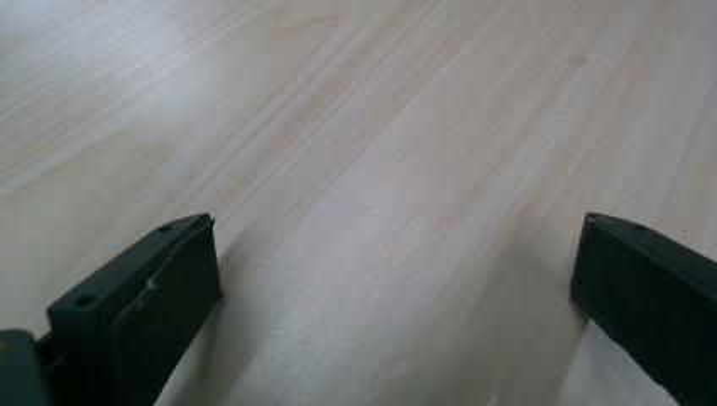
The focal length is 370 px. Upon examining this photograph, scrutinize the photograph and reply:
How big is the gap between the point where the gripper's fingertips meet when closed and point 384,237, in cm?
1.5

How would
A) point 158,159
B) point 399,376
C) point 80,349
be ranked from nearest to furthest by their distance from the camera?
point 80,349 → point 399,376 → point 158,159

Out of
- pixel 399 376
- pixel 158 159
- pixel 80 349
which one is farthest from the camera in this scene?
pixel 158 159

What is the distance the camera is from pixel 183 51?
16.6 cm

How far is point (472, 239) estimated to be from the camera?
0.418 feet

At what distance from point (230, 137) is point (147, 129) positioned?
0.035m

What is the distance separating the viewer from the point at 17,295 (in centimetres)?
11.9

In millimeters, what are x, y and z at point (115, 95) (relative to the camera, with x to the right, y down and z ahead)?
(-104, -46, 155)

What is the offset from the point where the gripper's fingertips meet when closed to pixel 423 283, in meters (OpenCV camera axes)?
(0.012, 0.019, 0.007)

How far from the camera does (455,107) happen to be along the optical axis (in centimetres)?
15.2

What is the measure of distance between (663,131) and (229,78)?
18.2 cm

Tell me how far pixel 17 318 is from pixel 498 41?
21.3cm

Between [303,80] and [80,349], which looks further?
[303,80]

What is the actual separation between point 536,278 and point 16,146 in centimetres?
20.1

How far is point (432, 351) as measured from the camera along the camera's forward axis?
0.111 meters

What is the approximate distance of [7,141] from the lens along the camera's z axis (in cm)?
14.5

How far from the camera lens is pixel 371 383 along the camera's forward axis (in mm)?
107

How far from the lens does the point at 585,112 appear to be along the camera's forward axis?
0.152 metres

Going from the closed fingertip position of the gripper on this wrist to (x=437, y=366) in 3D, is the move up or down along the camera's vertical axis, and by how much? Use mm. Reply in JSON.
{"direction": "down", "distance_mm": 41}

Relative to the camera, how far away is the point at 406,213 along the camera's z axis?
131 mm

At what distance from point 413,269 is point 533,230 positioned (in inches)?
1.79

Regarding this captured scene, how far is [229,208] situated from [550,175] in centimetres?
12.0

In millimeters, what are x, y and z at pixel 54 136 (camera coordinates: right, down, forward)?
(-122, -27, 146)

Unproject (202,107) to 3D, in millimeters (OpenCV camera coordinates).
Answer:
(-65, -40, 152)

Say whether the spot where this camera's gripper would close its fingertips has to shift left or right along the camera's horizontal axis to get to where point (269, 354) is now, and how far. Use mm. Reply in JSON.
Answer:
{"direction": "left", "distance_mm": 36}

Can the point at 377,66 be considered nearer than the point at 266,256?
No

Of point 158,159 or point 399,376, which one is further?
point 158,159
